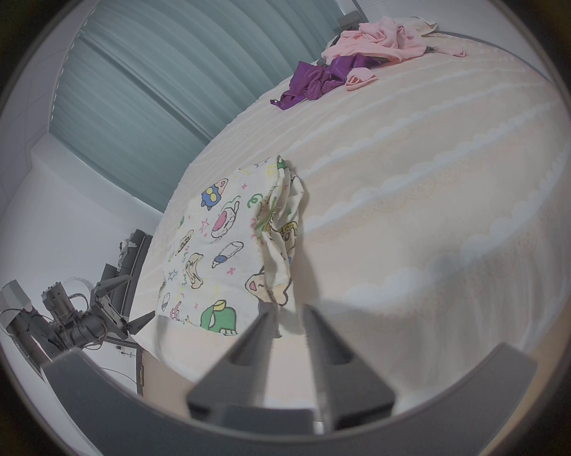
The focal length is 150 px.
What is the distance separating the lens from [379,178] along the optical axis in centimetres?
12.3

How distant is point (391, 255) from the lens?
9.1cm

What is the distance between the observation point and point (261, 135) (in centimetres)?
35.9

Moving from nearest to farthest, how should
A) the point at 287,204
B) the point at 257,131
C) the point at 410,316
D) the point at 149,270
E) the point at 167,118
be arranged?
the point at 410,316, the point at 287,204, the point at 257,131, the point at 149,270, the point at 167,118

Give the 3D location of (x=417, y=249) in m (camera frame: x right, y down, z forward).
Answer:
(0.088, 0.014, 0.082)

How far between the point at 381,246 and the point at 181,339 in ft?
0.952

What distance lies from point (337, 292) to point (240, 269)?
7.4 cm

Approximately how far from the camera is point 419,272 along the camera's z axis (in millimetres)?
75

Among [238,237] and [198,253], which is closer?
[238,237]

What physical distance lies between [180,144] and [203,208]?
1711mm

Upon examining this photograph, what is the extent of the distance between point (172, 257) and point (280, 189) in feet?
0.672

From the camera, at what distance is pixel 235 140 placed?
1.714ft

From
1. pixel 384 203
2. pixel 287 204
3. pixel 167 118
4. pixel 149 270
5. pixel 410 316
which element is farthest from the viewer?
pixel 167 118

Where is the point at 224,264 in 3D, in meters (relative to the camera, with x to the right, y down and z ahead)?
(-0.051, 0.031, 0.125)

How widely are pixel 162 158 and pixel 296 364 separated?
209.5 centimetres

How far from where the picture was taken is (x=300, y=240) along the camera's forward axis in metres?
0.143

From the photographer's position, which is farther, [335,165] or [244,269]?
[335,165]

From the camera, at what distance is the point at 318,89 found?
0.903 ft

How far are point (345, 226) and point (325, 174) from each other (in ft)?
0.239

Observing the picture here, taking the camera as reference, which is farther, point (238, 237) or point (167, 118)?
point (167, 118)

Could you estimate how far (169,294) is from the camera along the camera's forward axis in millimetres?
179

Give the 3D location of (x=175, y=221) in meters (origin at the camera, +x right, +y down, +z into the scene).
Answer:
(-0.416, -0.027, 0.510)

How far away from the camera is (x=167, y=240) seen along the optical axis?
18.28 inches
